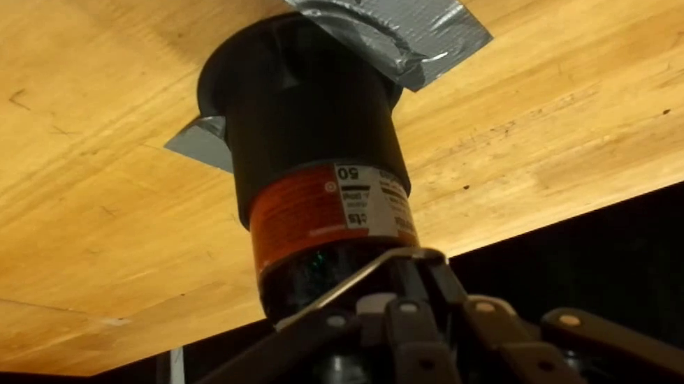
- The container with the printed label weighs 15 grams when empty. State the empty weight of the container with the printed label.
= 15 grams
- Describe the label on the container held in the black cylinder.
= The label is orange with a white section that has dark printing on it.
- Find the depth of the spot at [527, 13]. Report lengths in centimeters.
= 25.6
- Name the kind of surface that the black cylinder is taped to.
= a wooden surface
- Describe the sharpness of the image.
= slightly soft and grainy
